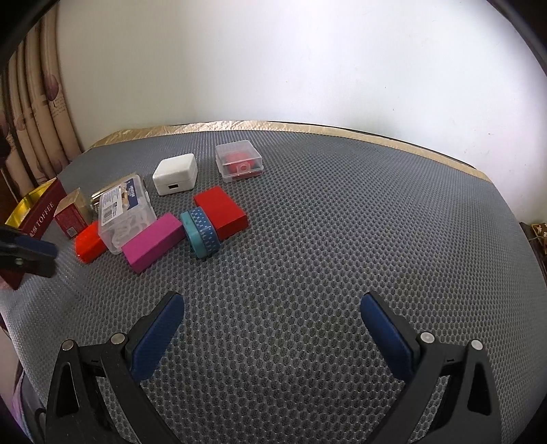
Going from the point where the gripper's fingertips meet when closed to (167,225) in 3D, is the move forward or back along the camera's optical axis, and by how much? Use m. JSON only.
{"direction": "forward", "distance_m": 0.025}

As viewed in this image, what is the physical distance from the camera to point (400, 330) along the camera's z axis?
68 millimetres

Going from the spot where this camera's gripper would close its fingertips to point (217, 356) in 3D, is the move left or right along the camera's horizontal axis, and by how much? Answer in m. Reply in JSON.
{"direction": "left", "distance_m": 0.034}

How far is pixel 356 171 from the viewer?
0.823 feet

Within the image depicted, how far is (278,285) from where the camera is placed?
147mm

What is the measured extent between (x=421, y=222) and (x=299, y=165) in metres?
0.17

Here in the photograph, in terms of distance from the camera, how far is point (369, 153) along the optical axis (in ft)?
0.95

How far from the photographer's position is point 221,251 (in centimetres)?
16.6

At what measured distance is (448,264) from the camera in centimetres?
14.6

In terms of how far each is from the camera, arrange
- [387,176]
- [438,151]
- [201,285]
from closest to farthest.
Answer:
[201,285] → [387,176] → [438,151]

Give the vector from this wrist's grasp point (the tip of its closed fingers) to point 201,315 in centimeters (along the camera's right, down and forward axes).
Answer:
(-4.9, 1.7, 0.1)

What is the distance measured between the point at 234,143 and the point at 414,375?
0.28m

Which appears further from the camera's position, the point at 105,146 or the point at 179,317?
the point at 105,146

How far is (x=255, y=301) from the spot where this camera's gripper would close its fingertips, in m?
0.02

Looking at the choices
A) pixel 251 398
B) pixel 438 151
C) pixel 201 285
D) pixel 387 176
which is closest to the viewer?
pixel 251 398

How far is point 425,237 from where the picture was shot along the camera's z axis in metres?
0.17

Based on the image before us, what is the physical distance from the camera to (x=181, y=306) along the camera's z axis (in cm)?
10.1

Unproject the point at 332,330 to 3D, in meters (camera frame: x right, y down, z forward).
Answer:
(0.038, 0.059, 0.119)

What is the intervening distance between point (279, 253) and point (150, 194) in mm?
184

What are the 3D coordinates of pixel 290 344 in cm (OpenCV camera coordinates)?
(1.1, 6.6, 11.6)

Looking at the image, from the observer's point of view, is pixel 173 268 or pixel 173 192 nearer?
pixel 173 268

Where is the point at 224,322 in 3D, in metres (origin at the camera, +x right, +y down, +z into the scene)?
(-0.031, 0.056, 0.127)

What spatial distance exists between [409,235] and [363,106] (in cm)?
31.0

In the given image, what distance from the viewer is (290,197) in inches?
8.41

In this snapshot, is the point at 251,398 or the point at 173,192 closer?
the point at 251,398

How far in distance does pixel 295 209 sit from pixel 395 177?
0.16 meters

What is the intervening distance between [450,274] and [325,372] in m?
0.14
